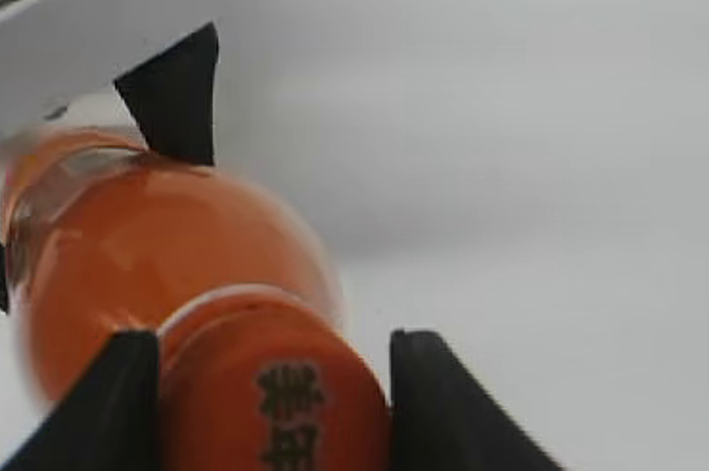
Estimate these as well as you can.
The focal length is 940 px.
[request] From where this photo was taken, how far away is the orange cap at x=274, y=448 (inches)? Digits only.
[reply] 4.4
